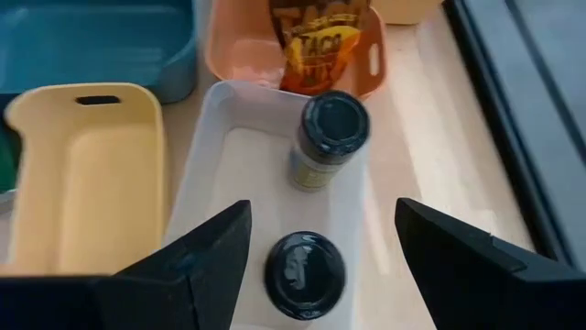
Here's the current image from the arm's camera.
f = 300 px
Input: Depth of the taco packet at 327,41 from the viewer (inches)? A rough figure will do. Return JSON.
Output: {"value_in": 9}
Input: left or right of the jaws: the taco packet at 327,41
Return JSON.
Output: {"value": "right"}
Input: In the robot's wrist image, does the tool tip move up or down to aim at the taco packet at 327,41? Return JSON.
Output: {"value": "up"}
